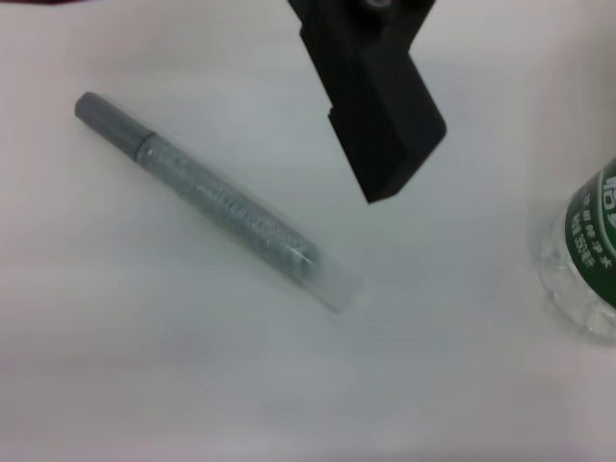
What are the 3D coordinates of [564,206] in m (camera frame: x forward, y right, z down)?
(0.222, 0.095, -0.010)

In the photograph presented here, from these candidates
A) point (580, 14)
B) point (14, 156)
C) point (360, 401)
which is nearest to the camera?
point (360, 401)

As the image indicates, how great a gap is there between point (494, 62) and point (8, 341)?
23.4cm

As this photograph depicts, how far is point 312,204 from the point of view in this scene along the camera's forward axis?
0.23 metres

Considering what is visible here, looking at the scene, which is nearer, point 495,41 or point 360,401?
point 360,401

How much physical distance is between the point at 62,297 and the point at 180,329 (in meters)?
0.04

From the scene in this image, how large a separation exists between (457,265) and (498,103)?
0.09 metres

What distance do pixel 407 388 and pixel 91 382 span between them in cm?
10.7

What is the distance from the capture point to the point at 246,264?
0.715 feet

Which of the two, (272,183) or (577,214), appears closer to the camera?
(577,214)

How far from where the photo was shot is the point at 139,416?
0.19 metres

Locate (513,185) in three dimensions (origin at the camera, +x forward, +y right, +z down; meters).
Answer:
(0.247, 0.084, -0.020)

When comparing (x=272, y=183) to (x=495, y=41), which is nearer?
(x=272, y=183)

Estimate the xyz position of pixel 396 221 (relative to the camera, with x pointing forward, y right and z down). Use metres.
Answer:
(0.233, 0.033, -0.004)

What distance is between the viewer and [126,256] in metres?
0.21

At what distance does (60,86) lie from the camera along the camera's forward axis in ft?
0.80

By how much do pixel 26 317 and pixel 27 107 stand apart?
0.291ft

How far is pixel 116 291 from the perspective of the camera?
0.683ft

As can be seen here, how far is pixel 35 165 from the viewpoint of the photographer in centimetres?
22.6

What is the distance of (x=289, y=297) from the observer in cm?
21.4

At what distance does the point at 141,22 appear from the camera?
262mm

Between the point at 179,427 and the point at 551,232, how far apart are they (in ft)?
0.50

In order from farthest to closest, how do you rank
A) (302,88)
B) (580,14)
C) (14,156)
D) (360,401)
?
1. (580,14)
2. (302,88)
3. (14,156)
4. (360,401)
